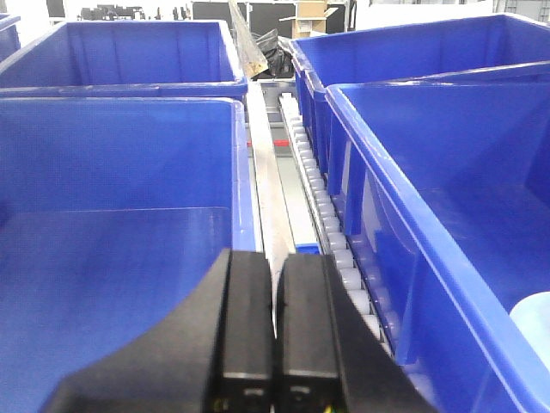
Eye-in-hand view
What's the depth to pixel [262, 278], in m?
0.104 m
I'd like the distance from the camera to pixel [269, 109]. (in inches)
40.5 in
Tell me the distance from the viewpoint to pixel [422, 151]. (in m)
0.624 m
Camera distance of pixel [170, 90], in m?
0.539 m
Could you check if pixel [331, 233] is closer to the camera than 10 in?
no
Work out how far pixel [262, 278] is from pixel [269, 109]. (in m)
0.948 m
